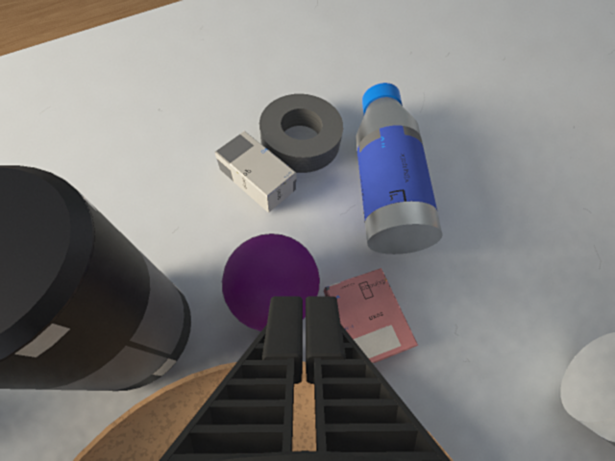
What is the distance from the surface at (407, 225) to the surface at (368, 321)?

6.2cm

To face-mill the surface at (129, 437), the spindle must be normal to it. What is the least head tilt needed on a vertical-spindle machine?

32 degrees

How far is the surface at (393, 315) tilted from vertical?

90 degrees

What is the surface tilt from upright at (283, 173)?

89 degrees

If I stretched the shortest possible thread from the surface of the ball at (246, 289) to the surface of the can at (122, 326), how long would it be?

2.4cm

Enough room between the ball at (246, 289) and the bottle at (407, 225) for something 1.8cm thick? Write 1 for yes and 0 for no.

1

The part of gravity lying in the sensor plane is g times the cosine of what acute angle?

64 degrees

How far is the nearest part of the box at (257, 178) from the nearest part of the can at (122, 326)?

7.9cm

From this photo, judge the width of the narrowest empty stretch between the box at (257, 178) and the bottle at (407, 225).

4.5cm

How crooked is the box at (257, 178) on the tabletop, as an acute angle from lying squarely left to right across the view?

43 degrees

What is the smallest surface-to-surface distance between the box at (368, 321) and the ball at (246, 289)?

0.9cm

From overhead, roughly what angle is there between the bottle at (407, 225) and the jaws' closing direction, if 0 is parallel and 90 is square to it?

89 degrees

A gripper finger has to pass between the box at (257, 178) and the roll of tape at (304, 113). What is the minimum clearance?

0.5cm

